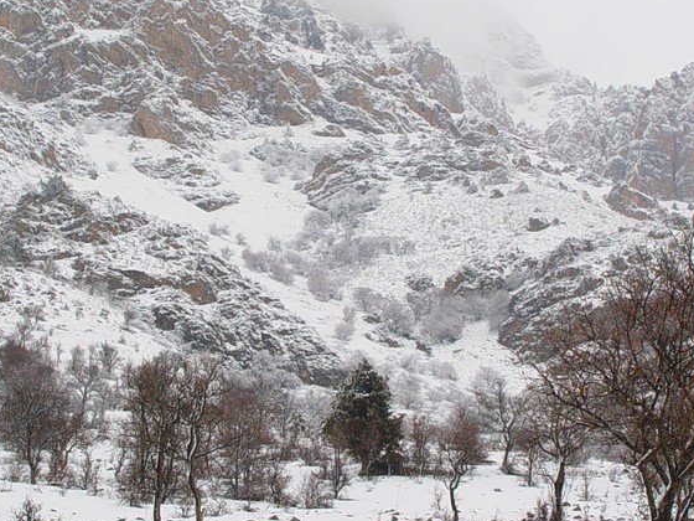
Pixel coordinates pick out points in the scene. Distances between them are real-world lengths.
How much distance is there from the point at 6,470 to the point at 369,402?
803 inches

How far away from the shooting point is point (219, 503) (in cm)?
3409

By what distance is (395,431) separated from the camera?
48551 millimetres

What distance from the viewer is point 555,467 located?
183 feet

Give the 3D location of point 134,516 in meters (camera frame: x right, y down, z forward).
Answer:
(-7.66, 9.19, 28.89)

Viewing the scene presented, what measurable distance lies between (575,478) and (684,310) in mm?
40600

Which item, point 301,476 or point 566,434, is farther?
point 301,476

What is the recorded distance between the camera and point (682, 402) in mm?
11980

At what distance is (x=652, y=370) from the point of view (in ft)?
43.1

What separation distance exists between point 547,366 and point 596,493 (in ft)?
109

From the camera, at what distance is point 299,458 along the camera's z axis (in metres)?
54.3

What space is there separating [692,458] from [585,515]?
23376mm

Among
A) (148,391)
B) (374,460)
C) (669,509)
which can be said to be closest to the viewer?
(669,509)

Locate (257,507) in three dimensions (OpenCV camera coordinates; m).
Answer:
(-3.85, 10.59, 34.38)

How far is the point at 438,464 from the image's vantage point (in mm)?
49126

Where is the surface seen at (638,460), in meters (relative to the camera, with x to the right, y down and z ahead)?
(4.55, 3.09, 12.28)

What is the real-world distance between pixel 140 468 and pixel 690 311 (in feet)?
82.1

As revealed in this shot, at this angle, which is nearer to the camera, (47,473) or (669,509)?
(669,509)

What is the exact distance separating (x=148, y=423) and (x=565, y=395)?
18640 millimetres

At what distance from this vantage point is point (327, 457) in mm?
49251

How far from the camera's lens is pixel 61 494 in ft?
112

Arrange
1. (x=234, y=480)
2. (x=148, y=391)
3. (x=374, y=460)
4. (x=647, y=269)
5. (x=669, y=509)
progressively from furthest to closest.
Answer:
1. (x=374, y=460)
2. (x=234, y=480)
3. (x=148, y=391)
4. (x=647, y=269)
5. (x=669, y=509)

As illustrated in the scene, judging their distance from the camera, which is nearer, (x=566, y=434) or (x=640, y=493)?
(x=566, y=434)
